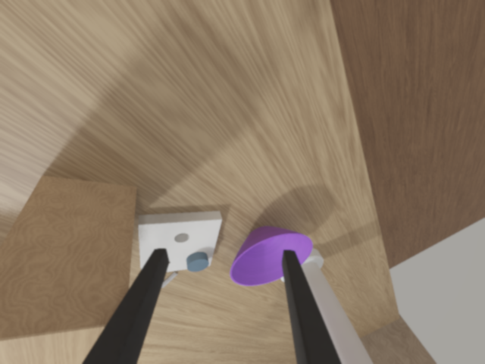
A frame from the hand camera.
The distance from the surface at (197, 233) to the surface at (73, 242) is 137mm.
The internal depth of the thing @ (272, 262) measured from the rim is 43mm.
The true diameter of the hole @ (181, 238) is 18mm.
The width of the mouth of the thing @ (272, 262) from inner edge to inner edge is 119mm.
